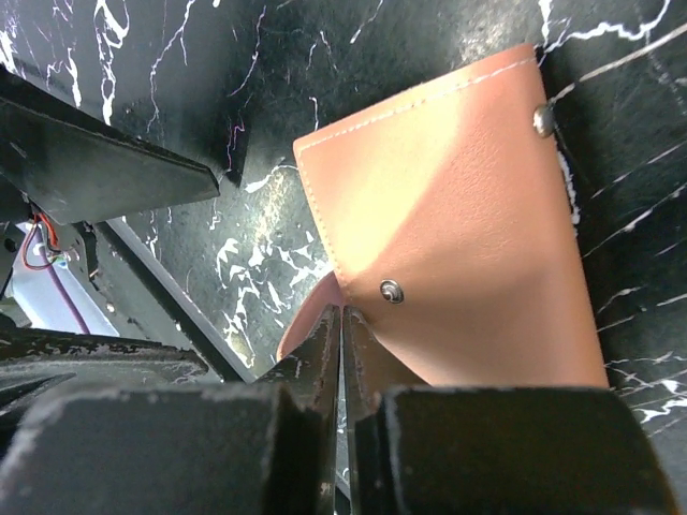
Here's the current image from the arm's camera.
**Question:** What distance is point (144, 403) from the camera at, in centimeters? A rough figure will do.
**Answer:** Roughly 3 centimeters from the viewpoint.

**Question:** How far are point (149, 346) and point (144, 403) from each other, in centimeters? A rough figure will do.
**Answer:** Roughly 10 centimeters in a straight line.

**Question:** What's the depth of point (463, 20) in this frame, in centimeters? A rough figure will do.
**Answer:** 10 centimeters, roughly.

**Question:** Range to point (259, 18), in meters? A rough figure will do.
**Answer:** Its depth is about 0.14 meters.

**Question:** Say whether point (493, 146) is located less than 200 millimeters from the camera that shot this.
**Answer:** Yes

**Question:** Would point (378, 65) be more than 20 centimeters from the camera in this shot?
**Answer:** No

